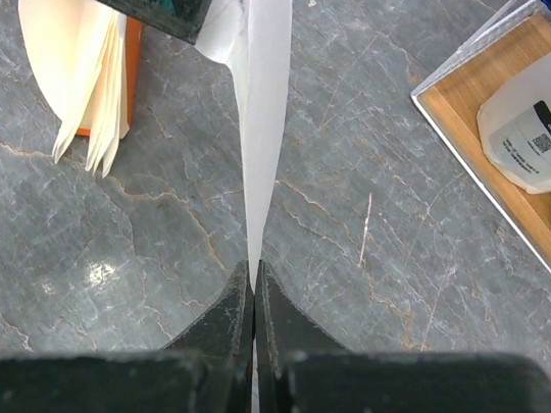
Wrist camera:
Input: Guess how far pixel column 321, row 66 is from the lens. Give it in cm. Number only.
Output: 42.9
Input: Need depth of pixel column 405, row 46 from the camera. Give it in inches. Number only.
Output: 18.0
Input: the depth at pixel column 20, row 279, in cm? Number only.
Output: 32.4
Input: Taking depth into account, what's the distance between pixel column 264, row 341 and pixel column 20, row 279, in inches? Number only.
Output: 12.1
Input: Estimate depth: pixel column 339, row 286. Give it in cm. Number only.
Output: 37.7
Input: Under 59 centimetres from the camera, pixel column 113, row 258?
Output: Yes
